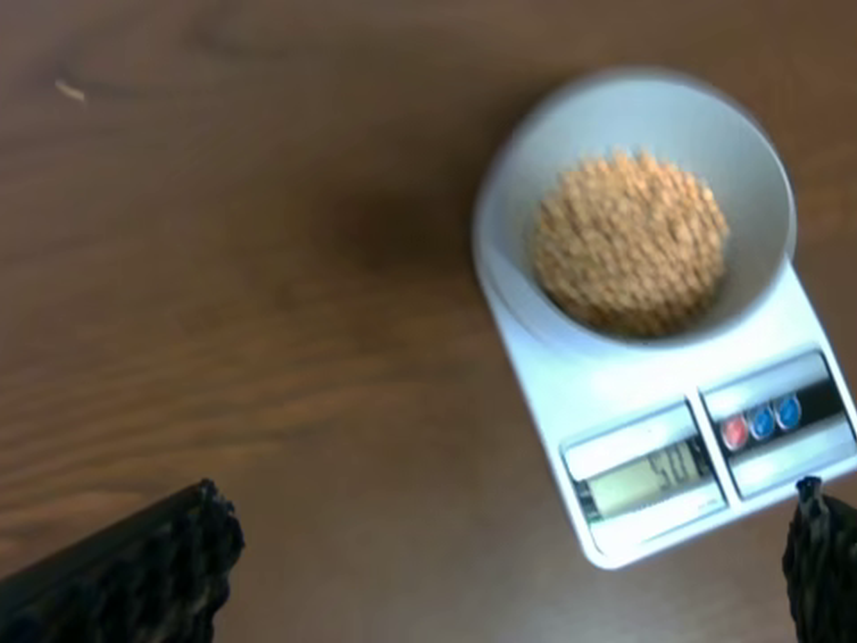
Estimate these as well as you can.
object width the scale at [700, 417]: 0.132 m
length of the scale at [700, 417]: 0.216 m
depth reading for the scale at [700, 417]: 0.282 m
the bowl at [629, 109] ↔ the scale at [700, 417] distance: 0.148 m
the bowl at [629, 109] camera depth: 0.260 m
